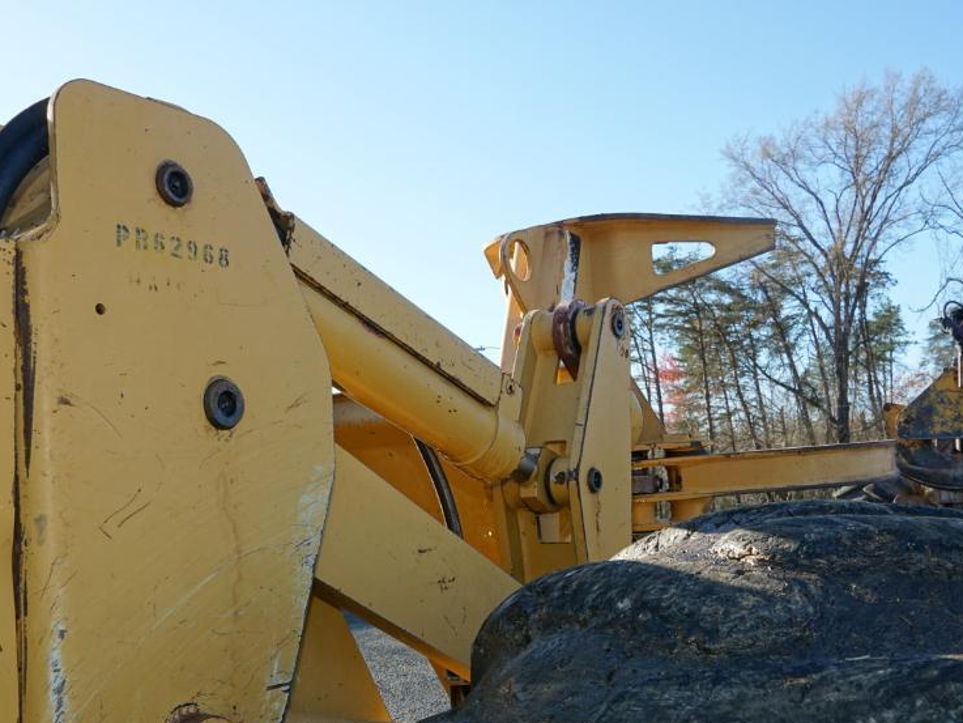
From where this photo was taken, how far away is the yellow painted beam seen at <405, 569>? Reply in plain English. Depth: 2.57 metres.
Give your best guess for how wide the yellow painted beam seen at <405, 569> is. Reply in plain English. Approximately 0.18 metres.
